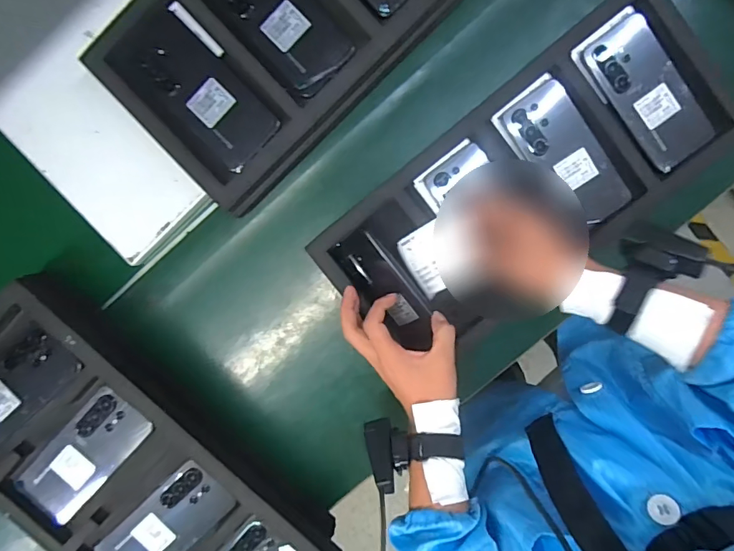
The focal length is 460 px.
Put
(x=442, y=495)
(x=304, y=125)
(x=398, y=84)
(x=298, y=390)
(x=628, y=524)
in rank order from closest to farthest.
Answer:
1. (x=628, y=524)
2. (x=442, y=495)
3. (x=304, y=125)
4. (x=398, y=84)
5. (x=298, y=390)

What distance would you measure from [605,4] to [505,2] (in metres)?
0.110

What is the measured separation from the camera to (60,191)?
0.558 m

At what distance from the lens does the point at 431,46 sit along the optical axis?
1.753 feet

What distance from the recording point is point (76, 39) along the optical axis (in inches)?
21.89

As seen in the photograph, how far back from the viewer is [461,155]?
549mm

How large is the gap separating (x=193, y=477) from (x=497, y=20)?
627 millimetres

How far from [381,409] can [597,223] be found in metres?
0.353

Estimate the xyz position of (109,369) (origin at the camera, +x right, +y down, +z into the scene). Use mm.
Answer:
(-283, 104, 506)

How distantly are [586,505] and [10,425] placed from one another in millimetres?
606

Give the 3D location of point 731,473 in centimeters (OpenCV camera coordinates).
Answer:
(27.1, 14.7, 33.9)

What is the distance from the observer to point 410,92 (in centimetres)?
55.0

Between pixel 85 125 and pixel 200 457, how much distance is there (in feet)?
1.355

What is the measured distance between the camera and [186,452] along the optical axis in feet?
1.719

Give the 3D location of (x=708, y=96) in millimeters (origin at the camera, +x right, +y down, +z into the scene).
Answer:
(390, -204, 527)

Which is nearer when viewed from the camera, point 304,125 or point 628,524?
point 628,524

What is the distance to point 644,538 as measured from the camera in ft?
1.085

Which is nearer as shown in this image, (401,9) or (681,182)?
(401,9)

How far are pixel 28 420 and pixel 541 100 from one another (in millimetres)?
695

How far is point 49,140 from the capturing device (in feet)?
1.805

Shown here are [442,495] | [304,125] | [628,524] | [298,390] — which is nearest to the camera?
[628,524]

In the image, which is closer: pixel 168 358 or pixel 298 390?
pixel 168 358

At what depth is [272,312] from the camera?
0.615 metres
